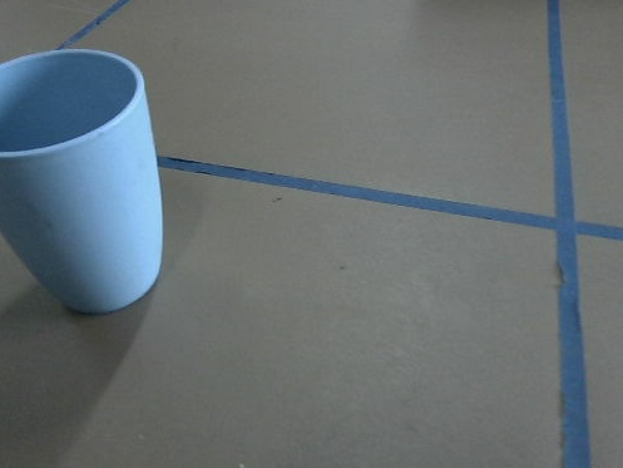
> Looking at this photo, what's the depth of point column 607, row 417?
0.244 m.
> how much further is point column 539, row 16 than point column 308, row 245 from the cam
0.198 m.
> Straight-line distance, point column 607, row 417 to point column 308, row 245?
0.158 m.
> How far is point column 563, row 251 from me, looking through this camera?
0.311 m.
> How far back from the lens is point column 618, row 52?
0.464 m.
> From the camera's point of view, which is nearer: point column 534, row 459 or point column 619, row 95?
Point column 534, row 459.
